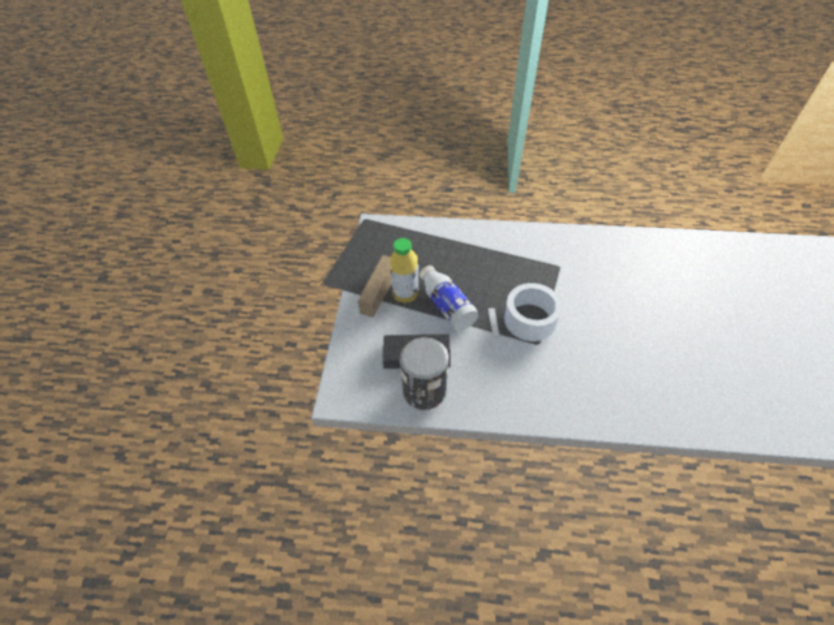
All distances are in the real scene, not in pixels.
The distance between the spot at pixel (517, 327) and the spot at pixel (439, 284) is 6.4 in.
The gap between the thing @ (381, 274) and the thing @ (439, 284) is 2.2 in.
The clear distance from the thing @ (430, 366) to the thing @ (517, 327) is 6.5 in.
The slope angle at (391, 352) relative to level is 0°.
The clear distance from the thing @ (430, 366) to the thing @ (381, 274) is 5.8 in.
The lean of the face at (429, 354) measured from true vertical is 90°.
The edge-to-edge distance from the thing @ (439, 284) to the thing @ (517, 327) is 2.0 in.
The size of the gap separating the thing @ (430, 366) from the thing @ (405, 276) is 6.3 in.
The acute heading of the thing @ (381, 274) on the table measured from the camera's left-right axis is 70°.
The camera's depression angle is 52°.
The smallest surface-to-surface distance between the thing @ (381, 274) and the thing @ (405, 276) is 0.4 in.
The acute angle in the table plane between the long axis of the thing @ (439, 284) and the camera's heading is 29°.
